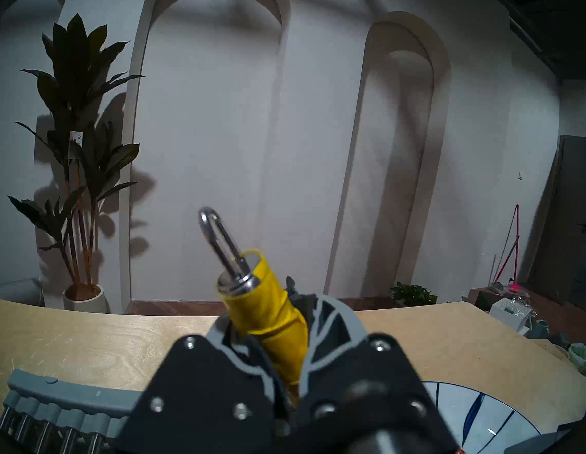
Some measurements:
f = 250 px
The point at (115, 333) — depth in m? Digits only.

0.29

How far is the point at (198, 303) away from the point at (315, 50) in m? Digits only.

1.78

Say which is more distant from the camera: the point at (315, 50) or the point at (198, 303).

point at (198, 303)

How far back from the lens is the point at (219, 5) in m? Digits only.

1.28

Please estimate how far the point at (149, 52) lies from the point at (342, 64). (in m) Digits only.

1.14

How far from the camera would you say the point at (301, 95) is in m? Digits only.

1.39

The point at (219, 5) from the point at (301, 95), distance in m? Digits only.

0.76

